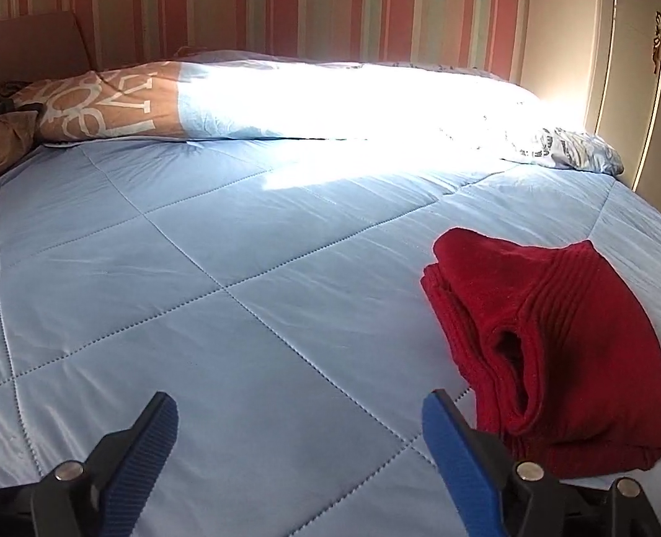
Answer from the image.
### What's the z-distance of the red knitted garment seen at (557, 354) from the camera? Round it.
0.25 metres.

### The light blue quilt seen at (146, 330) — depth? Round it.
0.33 metres.

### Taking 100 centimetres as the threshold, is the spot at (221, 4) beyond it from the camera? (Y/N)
Y.

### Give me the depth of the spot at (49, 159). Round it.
0.77 metres.

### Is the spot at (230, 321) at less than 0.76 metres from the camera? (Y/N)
Y.

